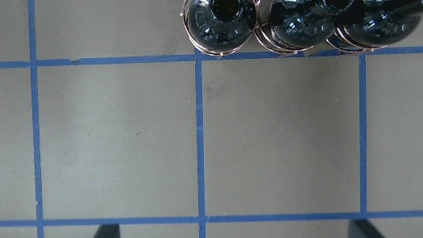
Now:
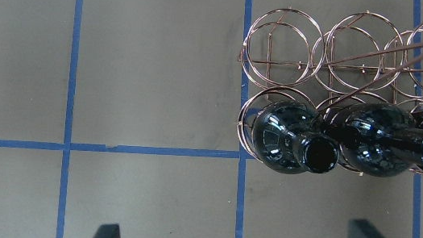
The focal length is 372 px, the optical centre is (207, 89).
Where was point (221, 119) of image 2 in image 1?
[176, 26]
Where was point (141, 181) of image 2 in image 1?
[106, 89]
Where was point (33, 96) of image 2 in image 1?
out of view
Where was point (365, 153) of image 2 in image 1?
[291, 25]
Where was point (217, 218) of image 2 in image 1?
[179, 117]
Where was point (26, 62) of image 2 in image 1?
out of view
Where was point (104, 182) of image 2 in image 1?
[71, 93]
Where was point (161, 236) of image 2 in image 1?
[129, 138]
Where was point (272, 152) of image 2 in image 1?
[206, 31]
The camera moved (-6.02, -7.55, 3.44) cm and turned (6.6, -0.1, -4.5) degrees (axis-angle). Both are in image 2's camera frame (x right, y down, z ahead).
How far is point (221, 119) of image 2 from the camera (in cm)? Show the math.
Match in image 1: (176, 26)
Lens distortion: small
With the camera's turn undone = (176, 26) rotated by (-6.6, 0.1, 4.5) degrees = (180, 67)
Parallax in y = 67 − 119 = -52 px
Pixels from centre = 67 − 89 = -22 px
Depth = (focal length × move down − pixels from centre × move ahead) ÷ parallax = (372 × (-7.55) − (-22) × 3.44) ÷ (-52) = (-2808.6 − (-75.68)) ÷ (-52) = -2732.92 ÷ (-52) = 52.6 cm
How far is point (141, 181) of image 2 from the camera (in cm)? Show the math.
Match in image 1: (106, 89)
Lens distortion: small
With the camera's turn undone = (106, 89) rotated by (-6.6, 0.1, 4.5) degrees = (105, 124)
Parallax in y = 124 − 181 = -57 px
Pixels from centre = 124 − 89 = 35 px
Depth = (focal length × move down − pixels from centre × move ahead) ÷ parallax = (372 × (-7.55) − 35 × 3.44) ÷ (-57) = (-2808.6 − 120.4) ÷ (-57) = -2929 ÷ (-57) = 51.4 cm
